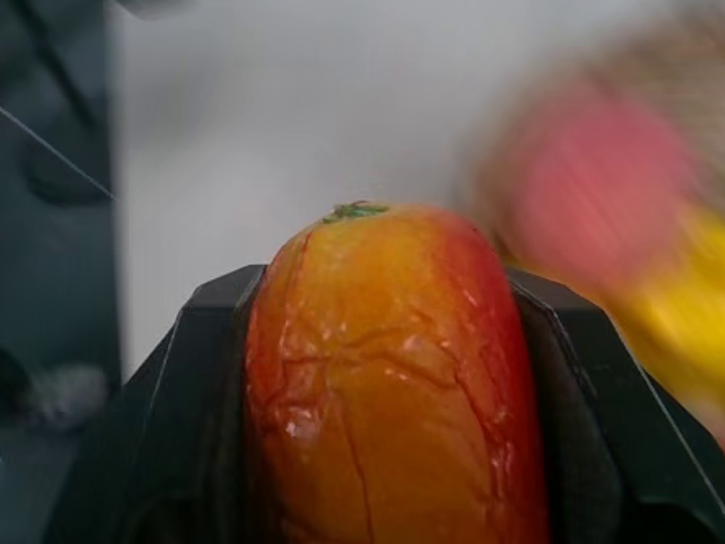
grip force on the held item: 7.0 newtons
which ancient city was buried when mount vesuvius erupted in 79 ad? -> pompeii was buried by that eruption, along with nearby herculaneum.
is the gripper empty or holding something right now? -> it's holding something between its fingers.
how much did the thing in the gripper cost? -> can't tell from the photo
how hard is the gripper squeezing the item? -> 7.0 newtons
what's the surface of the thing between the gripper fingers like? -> it's shiny and wrinkled, with creases running across it.
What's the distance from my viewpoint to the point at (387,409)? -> It's about 63 mm away.
